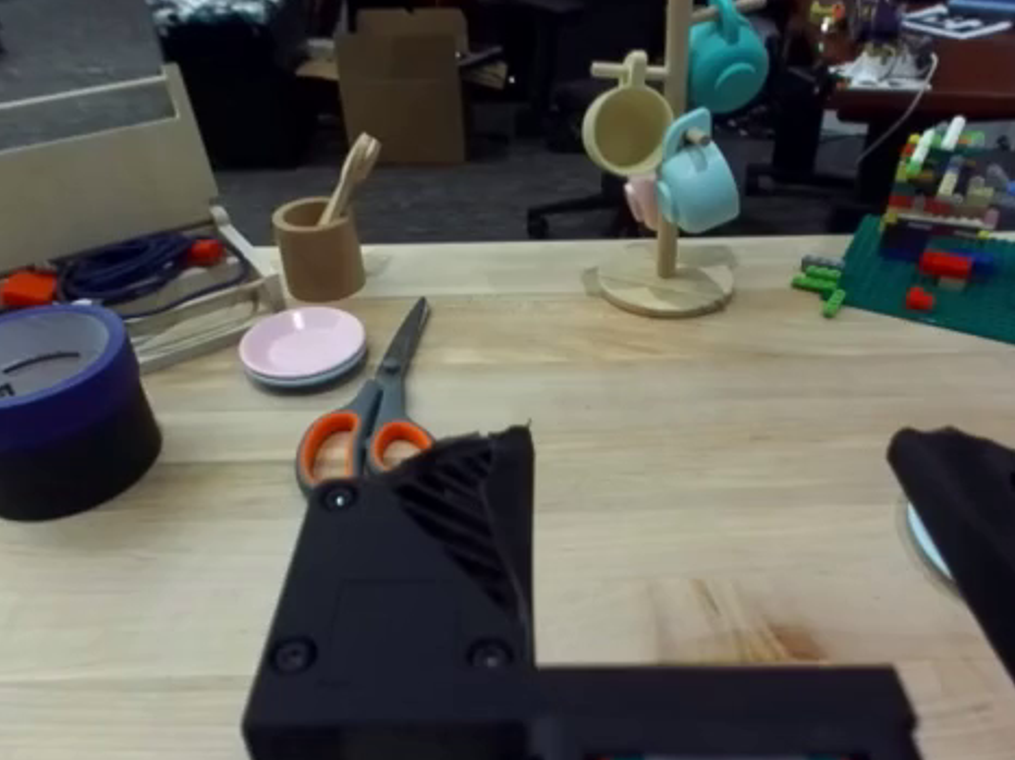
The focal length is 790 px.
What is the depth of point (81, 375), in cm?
38.6
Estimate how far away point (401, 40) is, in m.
2.888
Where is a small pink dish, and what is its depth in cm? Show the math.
Pixel: (306, 342)
Endpoints: (240, 355), (361, 330)
Size in the image = sqrt((361 - 240)^2 + (355 - 330)^2) = 124 px
Actual size ≈ 7.8 cm
Depth = focal length * actual size / size in the image = 790 * 7.8 / 124 = 49.7 cm
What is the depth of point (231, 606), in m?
0.365
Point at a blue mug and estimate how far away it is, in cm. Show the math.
Pixel: (726, 44)
Endpoints: (691, 50), (765, 50)
Size in the image = 765 - 691 = 74 px
Actual size ≈ 4.7 cm
Depth = focal length * actual size / size in the image = 790 * 4.7 / 74 = 50.2 cm
